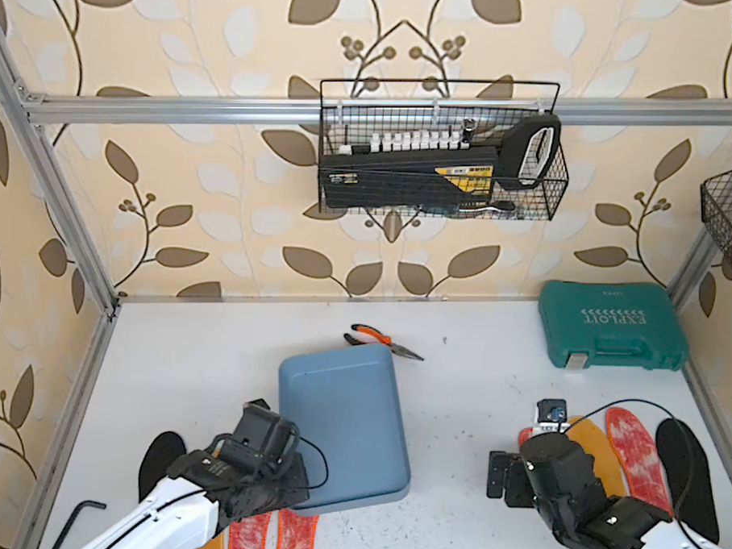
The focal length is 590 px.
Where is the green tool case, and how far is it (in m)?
(586, 324), 1.129 m
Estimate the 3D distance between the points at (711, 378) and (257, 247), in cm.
92.9
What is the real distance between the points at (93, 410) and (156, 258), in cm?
32.6
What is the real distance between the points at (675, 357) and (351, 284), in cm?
62.8
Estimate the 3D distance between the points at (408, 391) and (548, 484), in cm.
45.6
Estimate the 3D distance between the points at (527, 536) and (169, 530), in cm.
58.4
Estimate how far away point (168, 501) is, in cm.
55.4
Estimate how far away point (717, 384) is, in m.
1.152
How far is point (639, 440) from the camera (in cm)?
100.8
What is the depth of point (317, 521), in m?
0.925
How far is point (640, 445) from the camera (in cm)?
100.3
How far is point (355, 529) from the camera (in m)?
0.921
